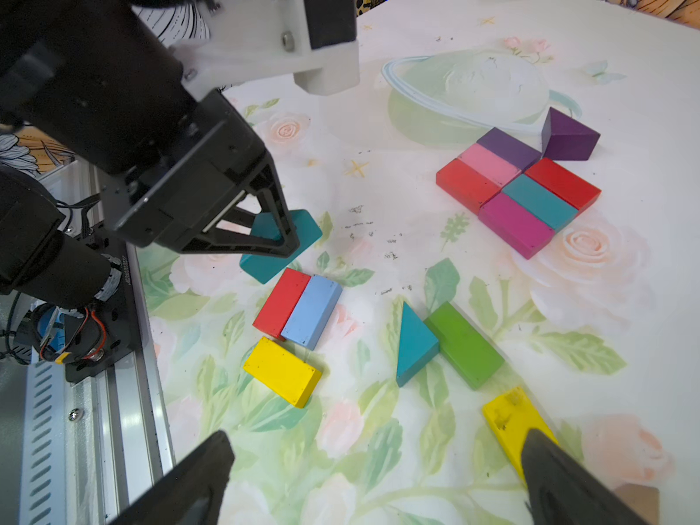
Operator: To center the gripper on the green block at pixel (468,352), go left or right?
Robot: Right.
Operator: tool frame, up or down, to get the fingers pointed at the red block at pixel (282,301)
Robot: Down.
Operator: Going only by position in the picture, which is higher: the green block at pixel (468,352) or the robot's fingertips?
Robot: The green block at pixel (468,352).
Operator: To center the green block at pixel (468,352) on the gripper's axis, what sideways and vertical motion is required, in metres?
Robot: 0.068m right, 0.058m down.
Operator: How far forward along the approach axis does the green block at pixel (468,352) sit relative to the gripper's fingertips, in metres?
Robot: About 0.108m.
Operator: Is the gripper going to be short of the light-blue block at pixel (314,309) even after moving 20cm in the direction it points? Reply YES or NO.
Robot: NO.
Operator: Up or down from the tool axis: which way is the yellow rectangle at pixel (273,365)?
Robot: Down.
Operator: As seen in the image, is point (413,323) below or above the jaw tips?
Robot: Above.
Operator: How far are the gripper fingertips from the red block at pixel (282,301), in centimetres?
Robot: About 19.1cm.
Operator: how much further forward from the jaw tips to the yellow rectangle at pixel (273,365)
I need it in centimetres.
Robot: About 12.1cm.
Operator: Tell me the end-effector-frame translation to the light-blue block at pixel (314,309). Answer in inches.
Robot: 2.2in left, 2.0in down, 6.0in forward.
